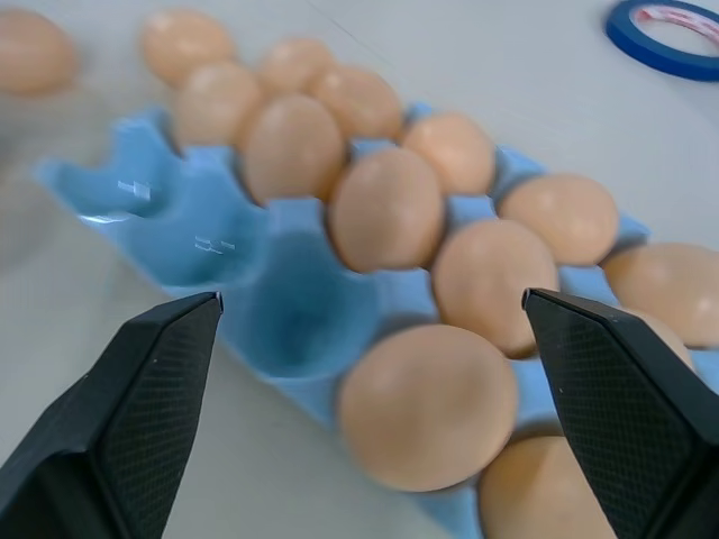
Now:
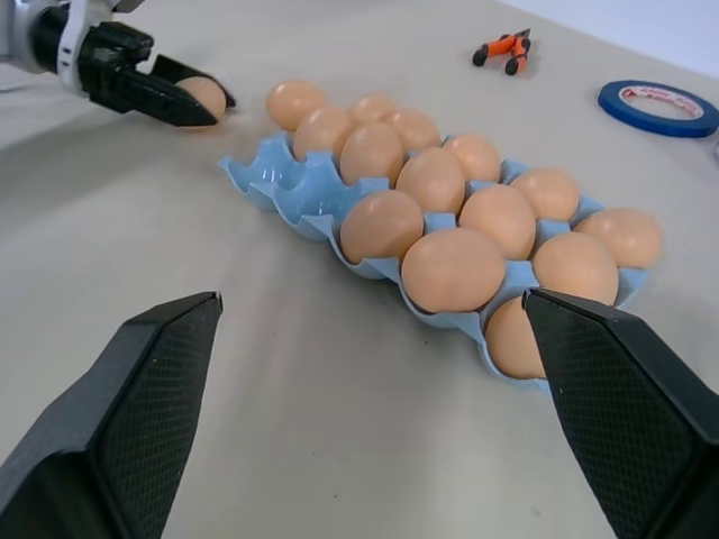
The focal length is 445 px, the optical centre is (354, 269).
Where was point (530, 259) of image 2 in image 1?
hidden
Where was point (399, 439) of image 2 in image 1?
out of view
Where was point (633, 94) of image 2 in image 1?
[648, 18]
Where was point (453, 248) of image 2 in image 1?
[429, 378]
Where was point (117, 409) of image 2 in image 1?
on the gripper
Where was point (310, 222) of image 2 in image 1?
hidden
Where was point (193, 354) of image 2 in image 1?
on the gripper
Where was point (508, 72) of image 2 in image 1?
out of view
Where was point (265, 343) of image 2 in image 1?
hidden
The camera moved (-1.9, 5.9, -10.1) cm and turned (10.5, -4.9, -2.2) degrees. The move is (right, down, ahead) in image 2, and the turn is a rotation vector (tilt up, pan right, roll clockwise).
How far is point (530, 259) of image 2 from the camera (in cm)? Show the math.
In image 1: hidden, so can't triangulate
Depth by eye ≈ 23.6 cm
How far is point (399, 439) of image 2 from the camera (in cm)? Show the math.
In image 1: out of view, so can't triangulate
Depth by eye ≈ 18.9 cm
